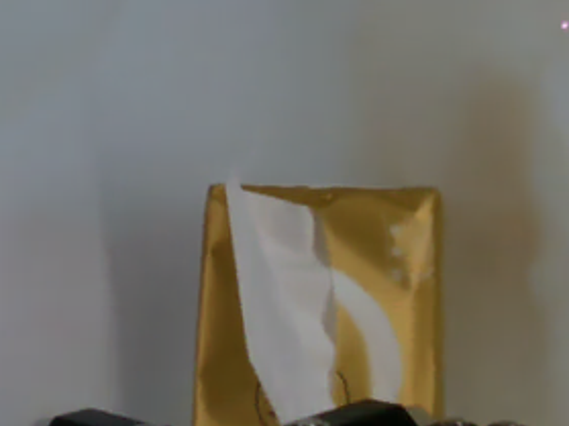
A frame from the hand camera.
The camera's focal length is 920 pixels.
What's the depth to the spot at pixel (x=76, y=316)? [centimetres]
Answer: Roughly 40.1 centimetres from the viewpoint.
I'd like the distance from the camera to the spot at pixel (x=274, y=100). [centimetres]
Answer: Somewhere near 40.0 centimetres.
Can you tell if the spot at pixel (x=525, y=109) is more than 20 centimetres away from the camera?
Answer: yes
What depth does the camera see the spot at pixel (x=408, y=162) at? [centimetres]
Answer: That's 39.1 centimetres.
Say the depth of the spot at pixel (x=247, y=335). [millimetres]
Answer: Depth: 317 millimetres.
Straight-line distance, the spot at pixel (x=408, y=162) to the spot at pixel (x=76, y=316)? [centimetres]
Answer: I'd say 15.9 centimetres.
